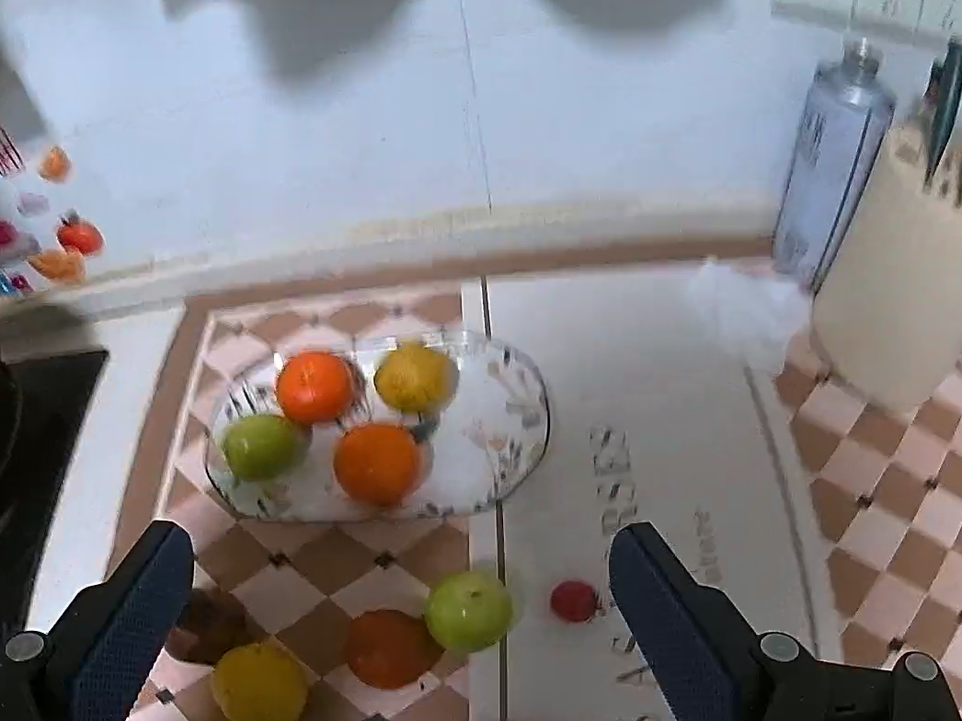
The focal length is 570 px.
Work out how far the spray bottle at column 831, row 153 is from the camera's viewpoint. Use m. 0.34 m
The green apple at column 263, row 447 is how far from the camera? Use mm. 415 mm
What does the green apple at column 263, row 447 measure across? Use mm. 61 mm
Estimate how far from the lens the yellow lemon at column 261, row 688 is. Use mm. 301 mm
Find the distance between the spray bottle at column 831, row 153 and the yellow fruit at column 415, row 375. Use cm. 40 cm
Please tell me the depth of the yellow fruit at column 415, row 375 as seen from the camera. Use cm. 42 cm
